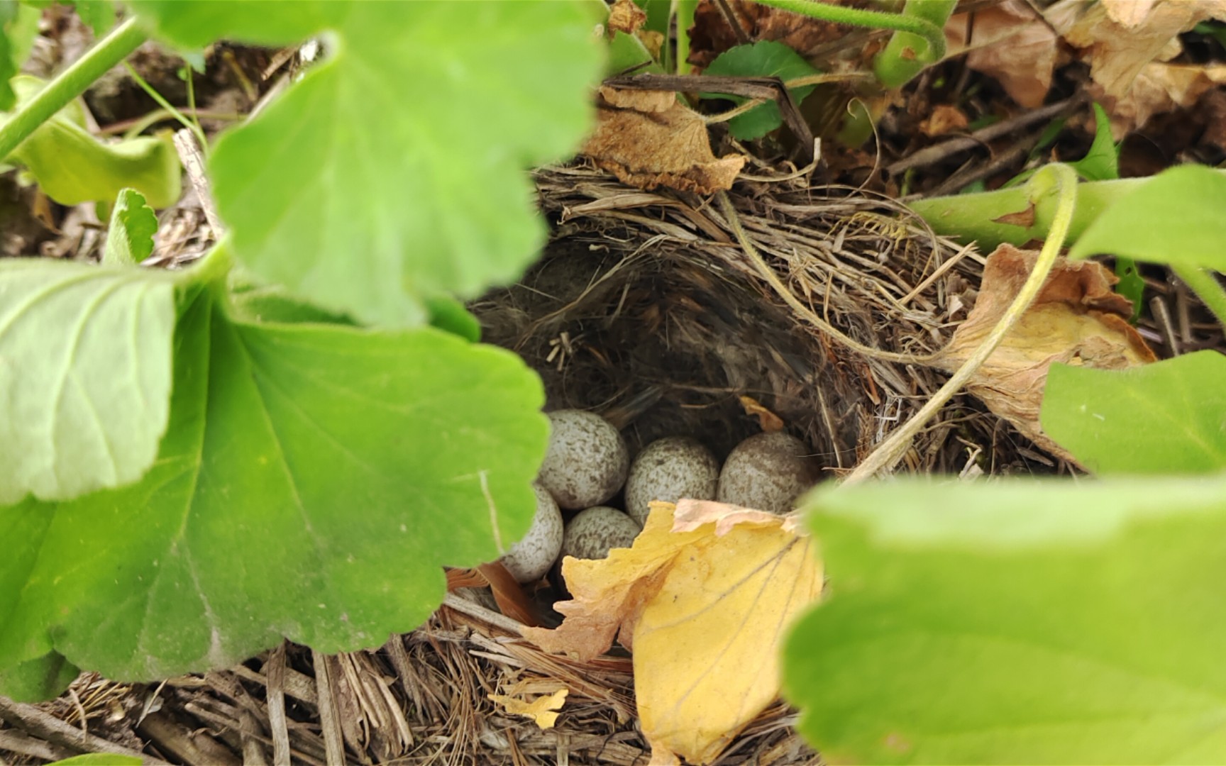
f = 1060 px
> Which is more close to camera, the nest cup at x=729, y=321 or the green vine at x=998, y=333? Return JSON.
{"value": "green vine"}
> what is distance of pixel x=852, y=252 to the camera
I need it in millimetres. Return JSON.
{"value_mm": 213}
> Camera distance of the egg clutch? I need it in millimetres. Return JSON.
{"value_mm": 256}
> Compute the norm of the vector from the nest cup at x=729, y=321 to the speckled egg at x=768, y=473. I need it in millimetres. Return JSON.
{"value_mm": 37}
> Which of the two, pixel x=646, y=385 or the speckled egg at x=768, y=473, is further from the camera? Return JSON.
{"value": "pixel x=646, y=385"}
